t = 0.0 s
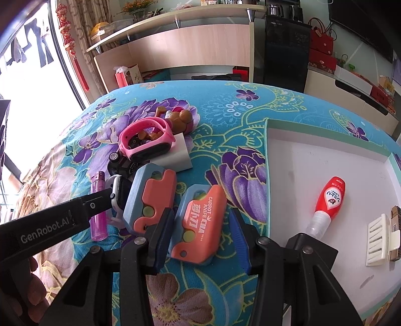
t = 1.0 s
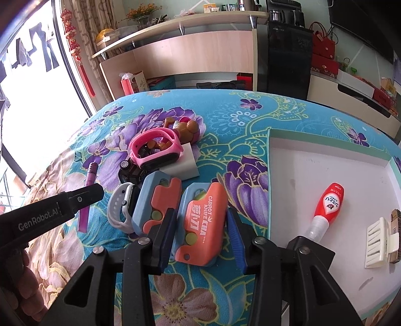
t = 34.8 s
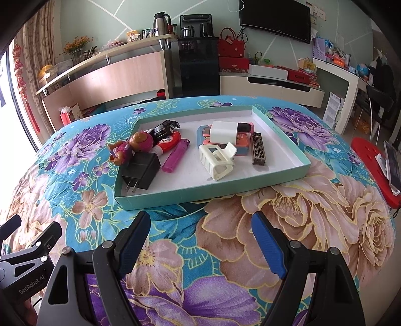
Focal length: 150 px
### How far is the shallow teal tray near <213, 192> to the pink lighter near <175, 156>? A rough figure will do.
99 mm

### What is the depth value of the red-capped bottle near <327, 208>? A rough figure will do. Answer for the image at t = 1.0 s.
108 mm

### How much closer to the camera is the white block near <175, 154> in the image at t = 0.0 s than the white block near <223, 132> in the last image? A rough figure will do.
74 mm

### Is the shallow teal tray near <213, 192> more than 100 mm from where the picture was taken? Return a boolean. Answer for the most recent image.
True

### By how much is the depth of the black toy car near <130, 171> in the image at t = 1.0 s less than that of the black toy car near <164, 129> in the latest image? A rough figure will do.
94 mm

